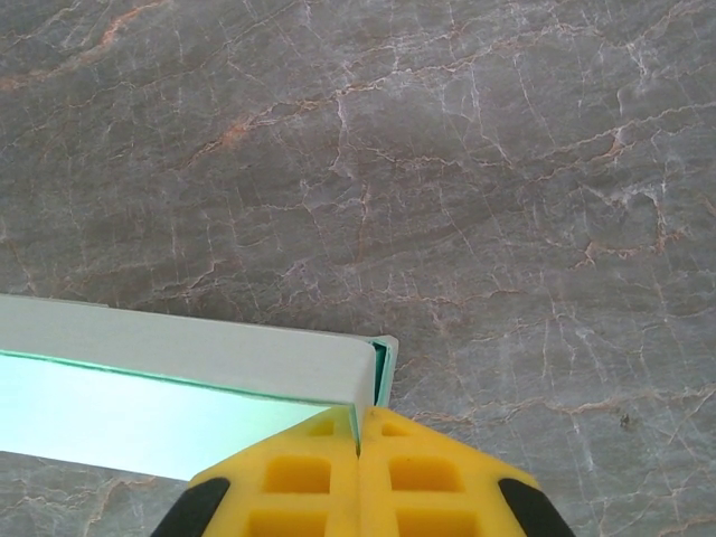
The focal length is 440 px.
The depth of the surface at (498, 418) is 0.20m.
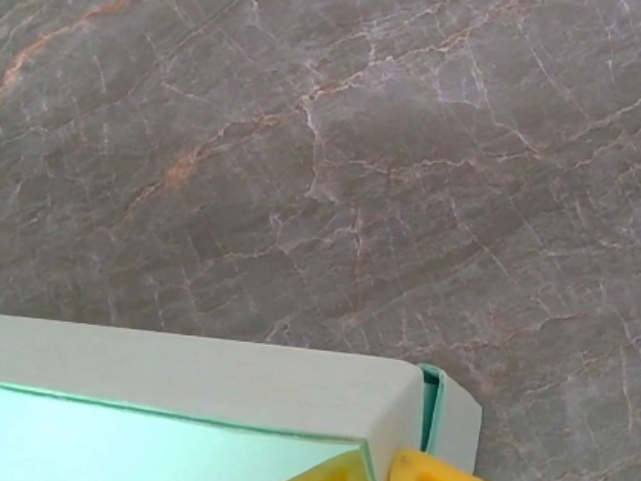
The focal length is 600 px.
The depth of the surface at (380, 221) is 0.23m.
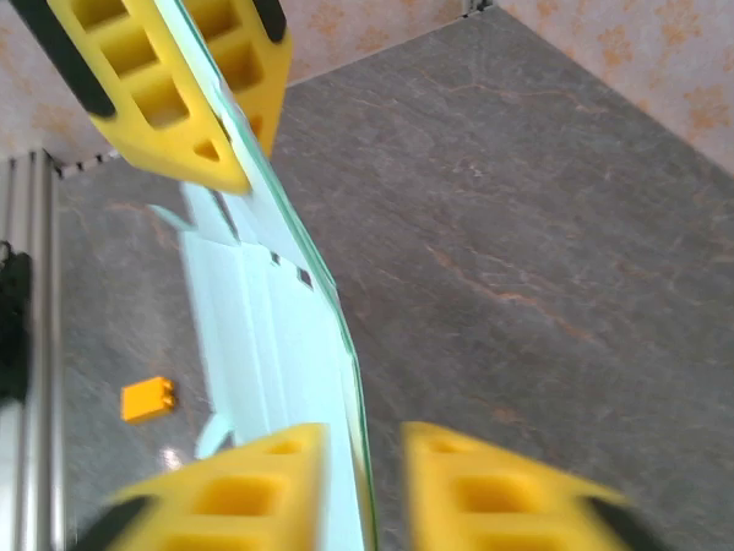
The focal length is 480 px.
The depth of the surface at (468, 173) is 0.55m.
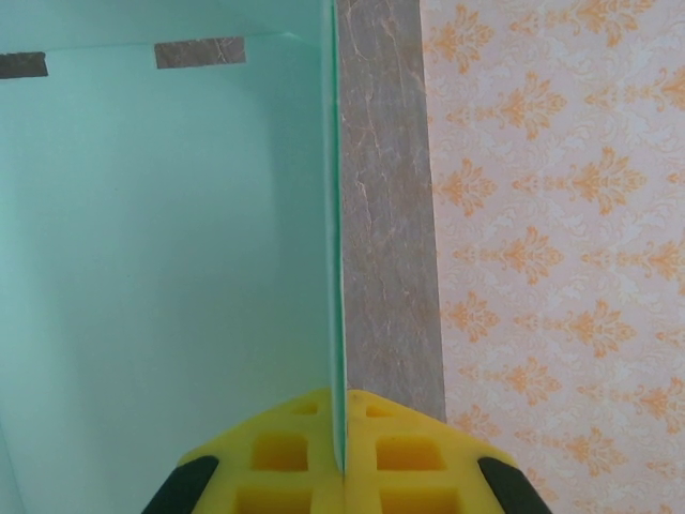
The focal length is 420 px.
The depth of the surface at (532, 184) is 0.40m.
